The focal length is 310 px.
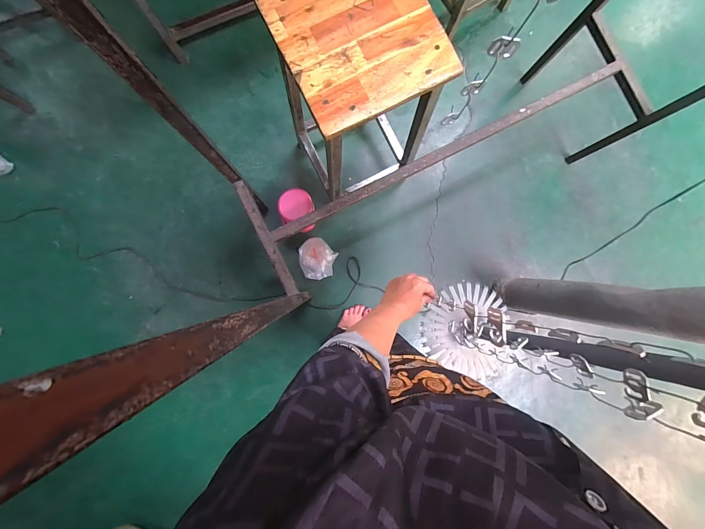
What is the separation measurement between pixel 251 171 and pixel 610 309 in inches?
46.58

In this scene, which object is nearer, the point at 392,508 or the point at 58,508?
the point at 392,508

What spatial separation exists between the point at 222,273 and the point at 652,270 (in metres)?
1.70

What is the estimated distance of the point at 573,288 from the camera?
0.79m

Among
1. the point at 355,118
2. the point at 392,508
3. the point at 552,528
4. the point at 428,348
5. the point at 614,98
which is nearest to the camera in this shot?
the point at 392,508

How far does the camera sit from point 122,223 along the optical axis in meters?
1.21

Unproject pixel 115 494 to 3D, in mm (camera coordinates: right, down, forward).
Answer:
(-892, 863, 1164)

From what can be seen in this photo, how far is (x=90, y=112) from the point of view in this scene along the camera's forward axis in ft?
4.17

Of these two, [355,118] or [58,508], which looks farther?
[58,508]

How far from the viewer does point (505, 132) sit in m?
1.25

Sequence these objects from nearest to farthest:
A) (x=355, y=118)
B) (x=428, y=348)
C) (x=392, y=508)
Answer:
1. (x=392, y=508)
2. (x=355, y=118)
3. (x=428, y=348)

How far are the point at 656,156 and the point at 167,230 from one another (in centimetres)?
200.9

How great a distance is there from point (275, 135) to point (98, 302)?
92.7 cm

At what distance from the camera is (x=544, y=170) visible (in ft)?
4.12

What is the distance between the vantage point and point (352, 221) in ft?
3.93

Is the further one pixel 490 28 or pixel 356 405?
pixel 490 28

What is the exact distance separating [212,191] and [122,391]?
122.8cm

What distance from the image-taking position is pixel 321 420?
0.23 metres

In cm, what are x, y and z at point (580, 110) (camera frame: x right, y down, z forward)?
(92.0, -62.2, 125.2)

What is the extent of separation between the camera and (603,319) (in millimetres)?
705

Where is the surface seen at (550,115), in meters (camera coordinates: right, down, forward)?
(0.784, -0.591, 1.231)

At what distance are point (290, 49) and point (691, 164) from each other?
1727 millimetres

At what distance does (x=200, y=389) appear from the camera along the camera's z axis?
1118 millimetres
